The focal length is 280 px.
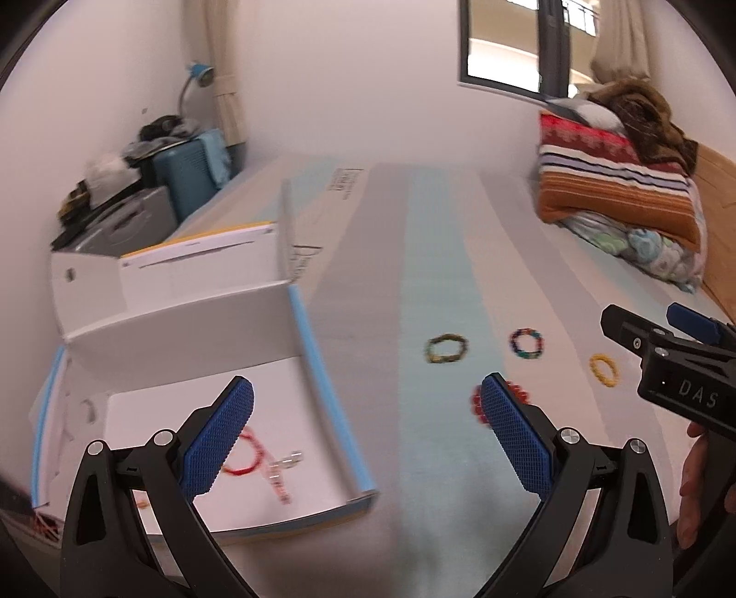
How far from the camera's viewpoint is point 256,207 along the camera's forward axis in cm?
80.5

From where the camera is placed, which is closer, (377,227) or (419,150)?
(377,227)

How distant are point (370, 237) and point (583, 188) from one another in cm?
71.0

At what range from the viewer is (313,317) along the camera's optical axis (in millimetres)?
428

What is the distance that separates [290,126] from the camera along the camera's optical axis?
105.3 centimetres

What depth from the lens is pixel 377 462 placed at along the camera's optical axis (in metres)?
0.258

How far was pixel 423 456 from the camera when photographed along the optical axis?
26.2 centimetres

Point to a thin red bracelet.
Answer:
[244, 453]

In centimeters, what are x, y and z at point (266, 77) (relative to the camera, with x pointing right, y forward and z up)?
(-43.7, 89.7, 99.4)

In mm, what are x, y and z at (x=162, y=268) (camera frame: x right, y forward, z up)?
(-381, 430, 63)

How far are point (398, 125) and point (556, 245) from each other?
2.606 feet

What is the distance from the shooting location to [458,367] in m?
0.351

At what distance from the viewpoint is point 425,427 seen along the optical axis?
28.8 cm

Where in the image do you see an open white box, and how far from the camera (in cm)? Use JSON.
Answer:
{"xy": [318, 368], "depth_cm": 21.6}

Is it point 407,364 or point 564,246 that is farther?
point 564,246

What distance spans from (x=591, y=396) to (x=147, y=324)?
58.6 cm

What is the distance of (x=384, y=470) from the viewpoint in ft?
0.824

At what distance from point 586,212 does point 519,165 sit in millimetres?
478

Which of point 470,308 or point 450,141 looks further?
point 450,141
